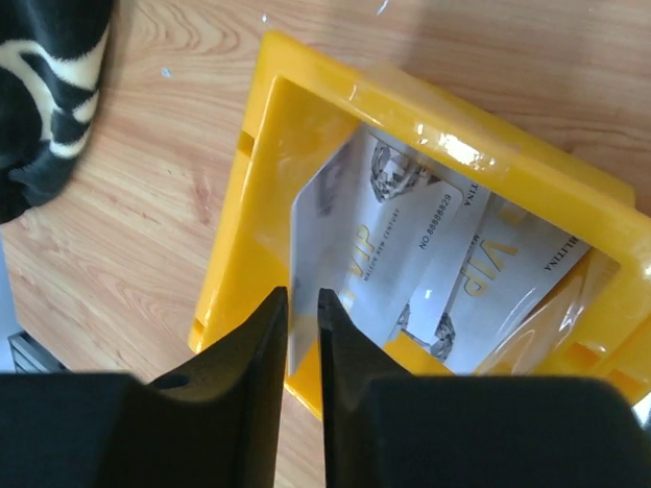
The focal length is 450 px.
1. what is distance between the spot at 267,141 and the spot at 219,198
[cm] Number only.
14
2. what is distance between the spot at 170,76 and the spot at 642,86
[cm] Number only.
23
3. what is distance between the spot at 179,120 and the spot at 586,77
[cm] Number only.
22
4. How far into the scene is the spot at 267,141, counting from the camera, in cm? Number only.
14
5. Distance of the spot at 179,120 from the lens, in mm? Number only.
273
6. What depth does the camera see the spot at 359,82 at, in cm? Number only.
12
